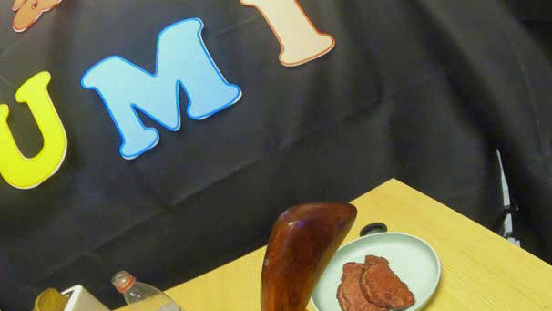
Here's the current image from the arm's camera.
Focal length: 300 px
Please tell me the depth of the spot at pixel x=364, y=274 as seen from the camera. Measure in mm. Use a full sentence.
The estimated depth of the spot at pixel x=364, y=274 from the camera is 393 mm.
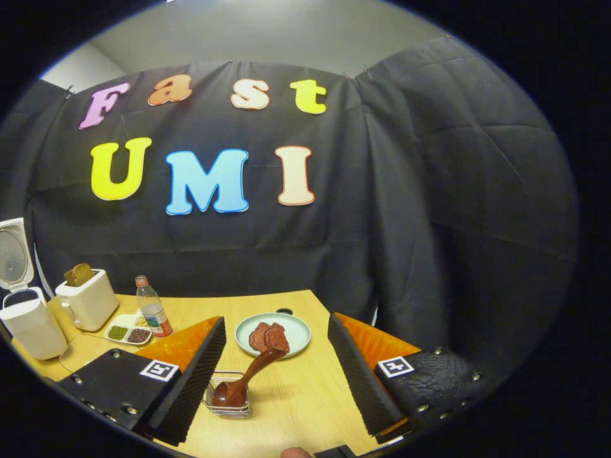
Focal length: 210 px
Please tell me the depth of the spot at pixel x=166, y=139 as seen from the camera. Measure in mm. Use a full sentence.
The estimated depth of the spot at pixel x=166, y=139 from the camera is 644 mm.
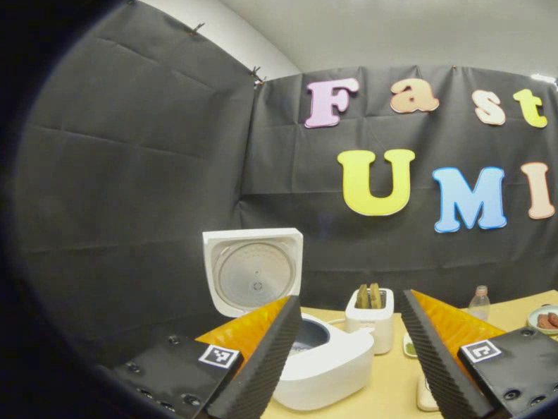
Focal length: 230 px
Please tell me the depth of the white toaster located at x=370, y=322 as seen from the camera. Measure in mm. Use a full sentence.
The estimated depth of the white toaster located at x=370, y=322 from the camera is 485 mm.
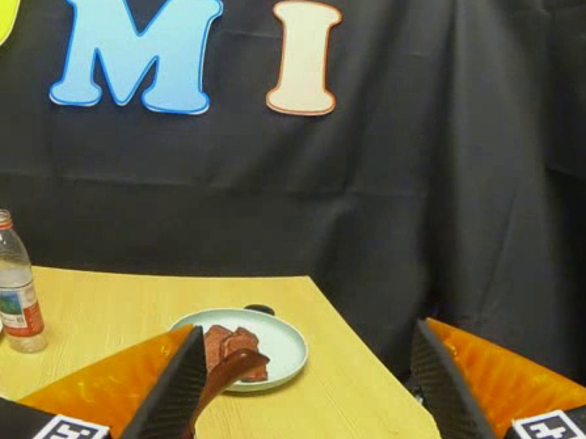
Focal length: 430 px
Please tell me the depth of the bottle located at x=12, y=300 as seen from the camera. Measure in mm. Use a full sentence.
The estimated depth of the bottle located at x=12, y=300 from the camera is 431 mm.
